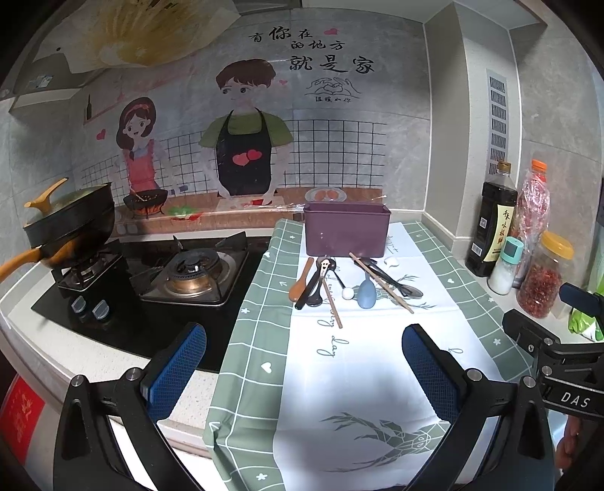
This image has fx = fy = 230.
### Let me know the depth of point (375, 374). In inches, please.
Depth: 10.2 in.

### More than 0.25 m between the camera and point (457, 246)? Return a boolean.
true

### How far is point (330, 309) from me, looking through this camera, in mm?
About 372 mm from the camera.

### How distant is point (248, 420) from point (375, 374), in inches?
Roughly 6.5 in.

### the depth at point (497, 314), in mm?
Somewhere near 294 mm.

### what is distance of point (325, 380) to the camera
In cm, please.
Around 25.9 cm.

